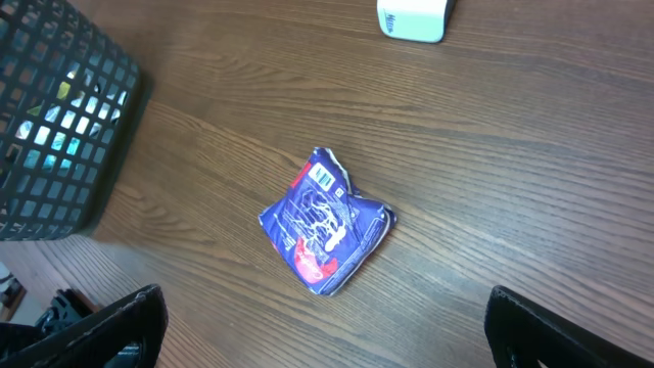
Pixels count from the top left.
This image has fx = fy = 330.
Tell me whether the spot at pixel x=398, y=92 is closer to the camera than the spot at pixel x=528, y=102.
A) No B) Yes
A

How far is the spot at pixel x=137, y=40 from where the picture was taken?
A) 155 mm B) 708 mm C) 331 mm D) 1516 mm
B

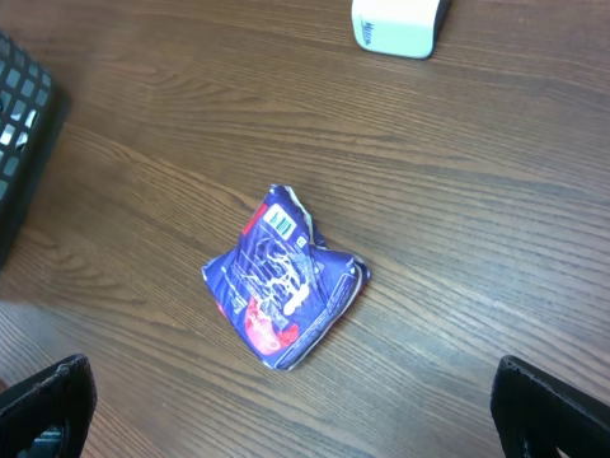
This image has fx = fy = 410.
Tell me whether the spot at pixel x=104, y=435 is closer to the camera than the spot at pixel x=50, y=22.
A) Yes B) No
A

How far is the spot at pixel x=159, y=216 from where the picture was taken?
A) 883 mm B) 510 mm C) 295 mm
B

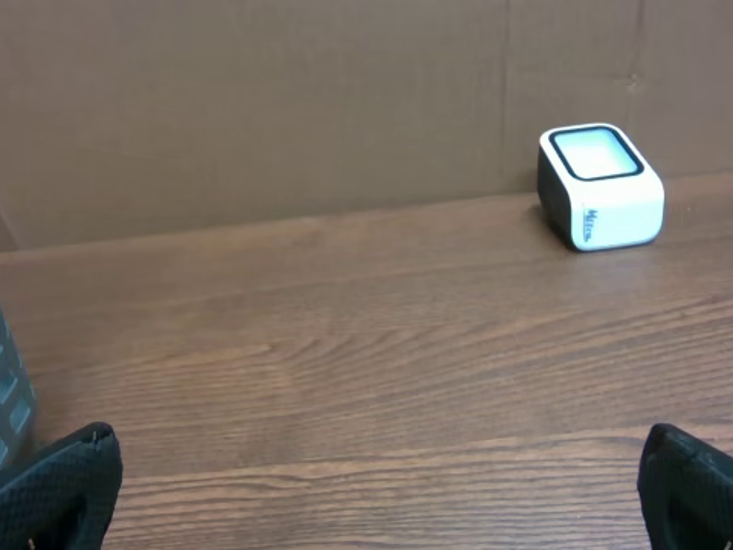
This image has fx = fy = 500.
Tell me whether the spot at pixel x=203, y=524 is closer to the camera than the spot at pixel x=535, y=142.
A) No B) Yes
B

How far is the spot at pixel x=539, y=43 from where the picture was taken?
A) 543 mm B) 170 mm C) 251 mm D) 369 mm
A

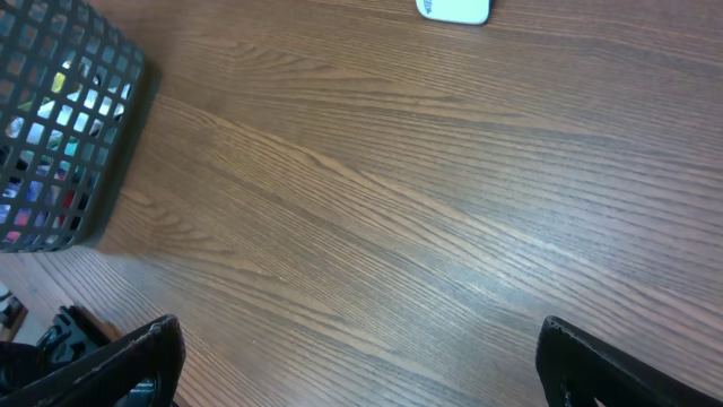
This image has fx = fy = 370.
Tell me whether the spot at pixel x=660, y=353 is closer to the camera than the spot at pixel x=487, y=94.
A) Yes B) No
A

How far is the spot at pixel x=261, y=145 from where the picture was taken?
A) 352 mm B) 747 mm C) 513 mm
C

